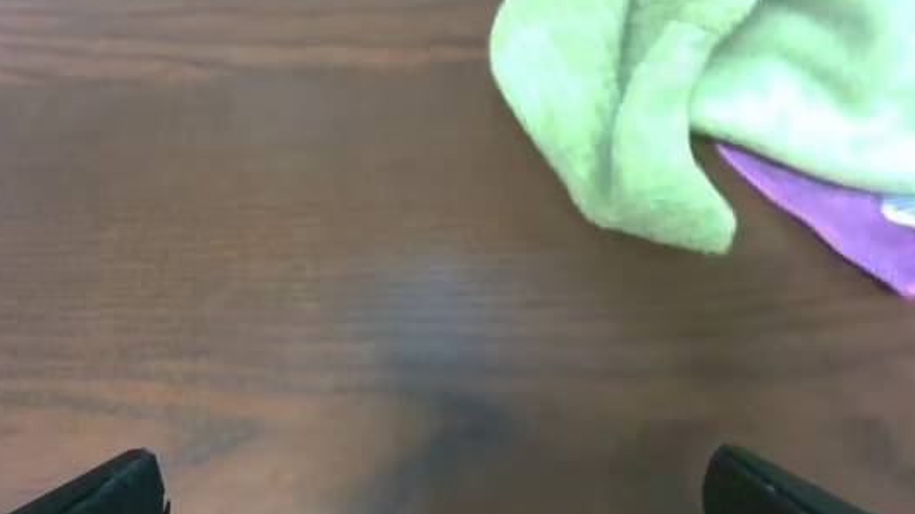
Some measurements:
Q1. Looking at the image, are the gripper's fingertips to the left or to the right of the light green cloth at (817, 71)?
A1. left

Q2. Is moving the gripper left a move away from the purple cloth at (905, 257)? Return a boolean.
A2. True

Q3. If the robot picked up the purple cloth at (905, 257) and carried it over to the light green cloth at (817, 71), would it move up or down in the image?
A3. up

